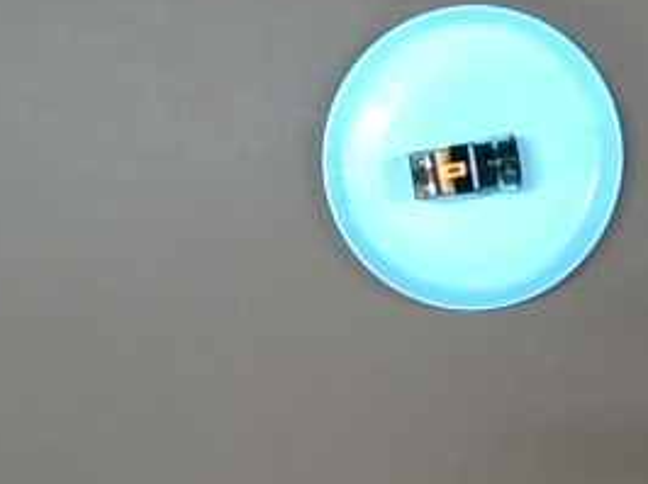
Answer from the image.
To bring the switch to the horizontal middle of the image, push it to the left.
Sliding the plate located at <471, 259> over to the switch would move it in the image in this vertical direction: up.
